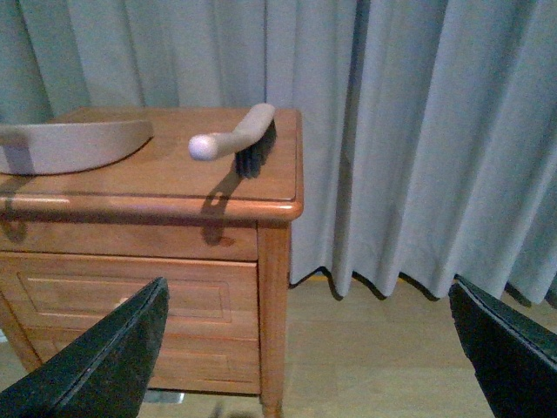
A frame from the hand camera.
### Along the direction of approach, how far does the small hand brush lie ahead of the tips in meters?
Something like 0.291 metres.

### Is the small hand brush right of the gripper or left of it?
Left, I think.

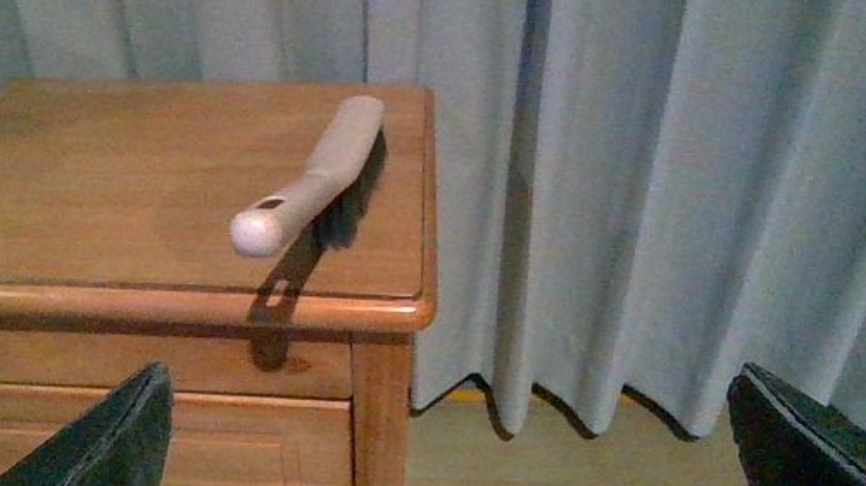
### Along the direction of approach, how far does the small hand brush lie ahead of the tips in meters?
Something like 0.302 metres.

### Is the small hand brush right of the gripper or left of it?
Left, I think.

